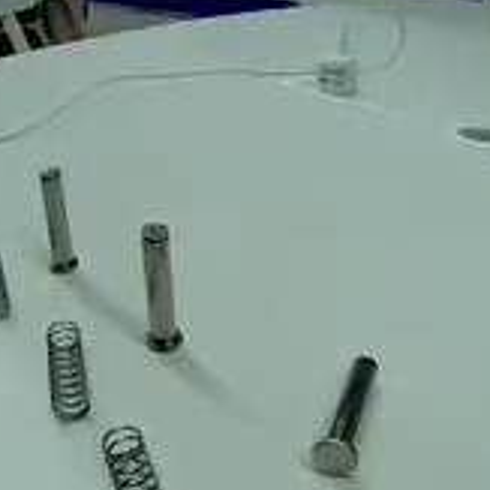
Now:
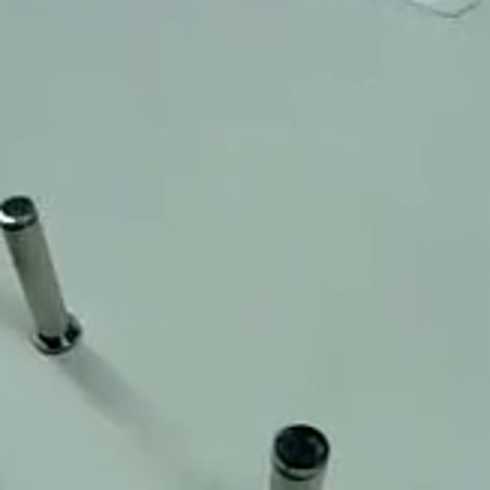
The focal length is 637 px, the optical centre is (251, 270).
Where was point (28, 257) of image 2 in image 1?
[158, 272]
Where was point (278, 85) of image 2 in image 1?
[357, 200]
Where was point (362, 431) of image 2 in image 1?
[389, 421]
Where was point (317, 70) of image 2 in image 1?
[389, 191]
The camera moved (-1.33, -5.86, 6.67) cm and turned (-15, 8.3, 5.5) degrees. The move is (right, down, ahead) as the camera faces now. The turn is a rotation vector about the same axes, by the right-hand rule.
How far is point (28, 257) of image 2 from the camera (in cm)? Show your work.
In image 1: (158, 272)
Lens distortion: too large to triangulate
Estimated depth ≈ 17.5 cm
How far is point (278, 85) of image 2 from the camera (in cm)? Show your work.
In image 1: (357, 200)
Lens distortion: too large to triangulate
Estimated depth ≈ 33.0 cm
